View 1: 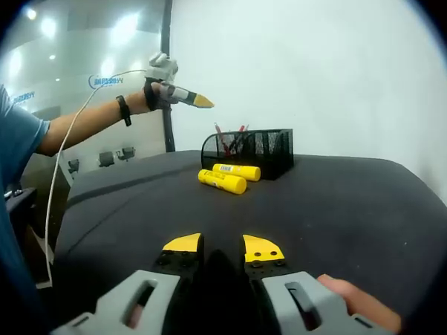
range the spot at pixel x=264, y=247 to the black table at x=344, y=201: 0.175 m.
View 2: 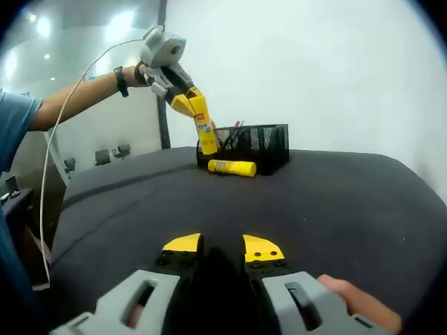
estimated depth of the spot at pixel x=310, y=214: 0.159 m.
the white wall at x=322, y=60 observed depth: 0.366 m.
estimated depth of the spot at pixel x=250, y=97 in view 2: 0.602 m.
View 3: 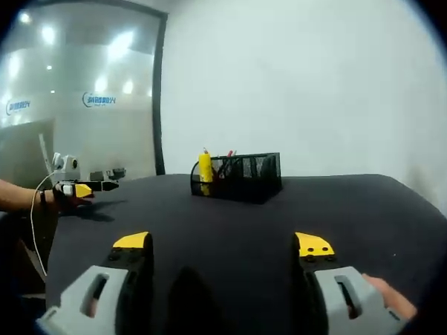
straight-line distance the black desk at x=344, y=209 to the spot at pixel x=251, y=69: 0.634 m.
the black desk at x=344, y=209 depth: 0.208 m.
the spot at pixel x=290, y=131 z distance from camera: 0.536 m.
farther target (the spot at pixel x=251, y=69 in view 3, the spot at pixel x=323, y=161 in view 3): The spot at pixel x=251, y=69 in view 3.
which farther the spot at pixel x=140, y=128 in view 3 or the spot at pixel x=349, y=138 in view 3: The spot at pixel x=140, y=128 in view 3.
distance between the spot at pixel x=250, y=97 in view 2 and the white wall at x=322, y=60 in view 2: 0.340 m.
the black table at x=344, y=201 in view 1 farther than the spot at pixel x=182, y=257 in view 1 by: 0.101 m.
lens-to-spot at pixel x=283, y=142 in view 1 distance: 0.342 m.
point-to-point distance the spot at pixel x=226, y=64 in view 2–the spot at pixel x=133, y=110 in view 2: 0.654 m.
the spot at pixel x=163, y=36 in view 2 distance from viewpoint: 0.184 m.
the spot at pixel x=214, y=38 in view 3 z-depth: 0.663 m.
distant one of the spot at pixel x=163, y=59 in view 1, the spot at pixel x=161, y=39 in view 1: The spot at pixel x=161, y=39 in view 1.
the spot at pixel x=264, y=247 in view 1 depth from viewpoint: 0.089 m.
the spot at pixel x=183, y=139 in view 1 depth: 0.996 m.
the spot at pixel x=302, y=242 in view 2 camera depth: 0.120 m.
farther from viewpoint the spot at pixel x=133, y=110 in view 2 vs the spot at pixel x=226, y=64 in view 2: The spot at pixel x=133, y=110 in view 2.
